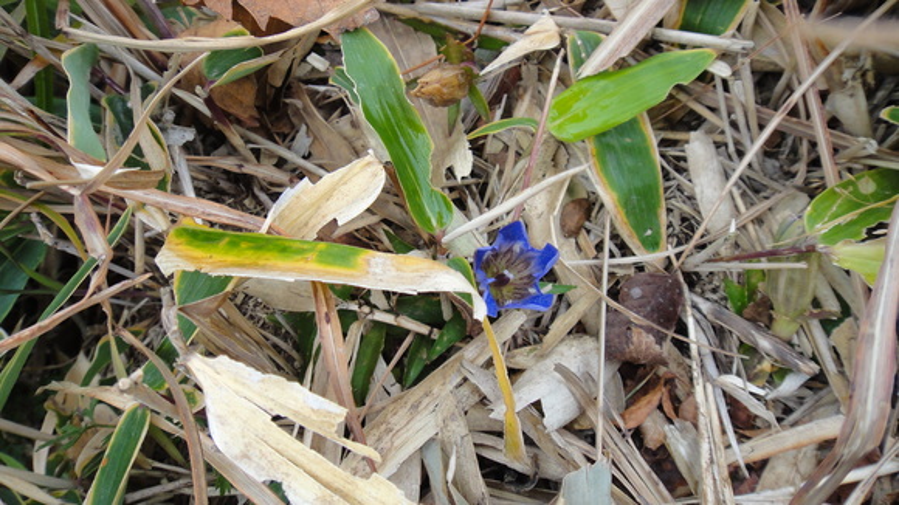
**Question:** Length of the brown seed pod at column 444, row 85?
**Answer:** 22 mm.

**Question:** Guess how far the broad green leaf at column 306, row 264 is from the lens.
**Answer:** 285 mm.

**Question:** What's the real length of the broad green leaf at column 306, row 264, longest dimension?
**Answer:** 92 mm.

